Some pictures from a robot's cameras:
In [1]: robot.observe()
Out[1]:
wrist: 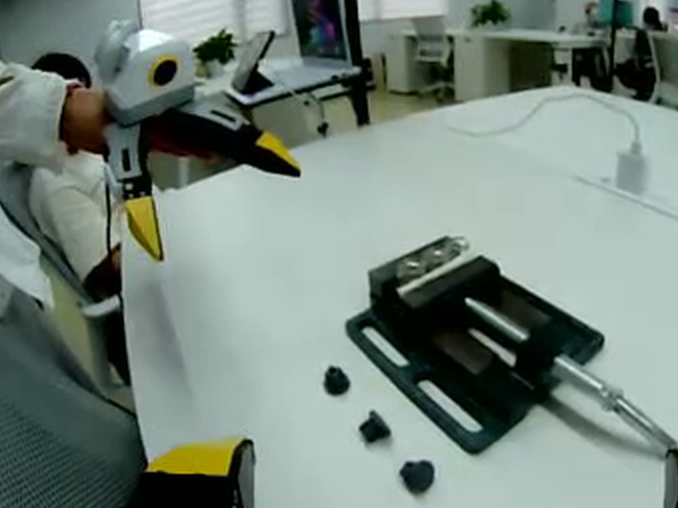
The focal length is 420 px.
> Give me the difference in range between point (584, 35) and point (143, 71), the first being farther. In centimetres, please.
306.0
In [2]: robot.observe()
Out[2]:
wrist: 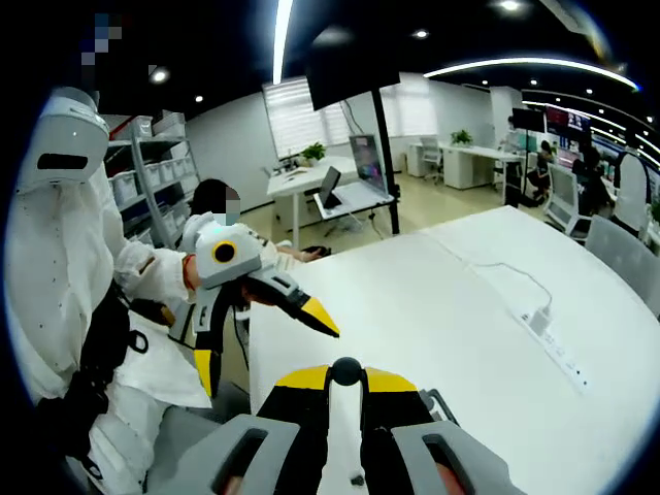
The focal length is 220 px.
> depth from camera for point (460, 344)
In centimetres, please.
35.5
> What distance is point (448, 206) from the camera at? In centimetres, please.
281.2
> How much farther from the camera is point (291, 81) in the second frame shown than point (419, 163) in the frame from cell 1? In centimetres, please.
249.4
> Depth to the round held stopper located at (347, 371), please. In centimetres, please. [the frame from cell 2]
11.0
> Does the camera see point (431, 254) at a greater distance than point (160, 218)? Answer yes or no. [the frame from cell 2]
No
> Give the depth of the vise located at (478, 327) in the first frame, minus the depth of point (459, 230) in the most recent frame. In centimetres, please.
-43.1
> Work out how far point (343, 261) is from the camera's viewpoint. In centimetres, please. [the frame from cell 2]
66.1
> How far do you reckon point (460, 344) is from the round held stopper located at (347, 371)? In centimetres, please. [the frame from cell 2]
34.7
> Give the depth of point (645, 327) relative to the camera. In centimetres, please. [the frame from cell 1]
26.1
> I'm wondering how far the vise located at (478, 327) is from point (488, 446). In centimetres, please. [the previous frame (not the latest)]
8.6
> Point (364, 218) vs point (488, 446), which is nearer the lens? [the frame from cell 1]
point (488, 446)
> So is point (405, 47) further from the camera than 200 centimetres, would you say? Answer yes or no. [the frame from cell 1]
Yes
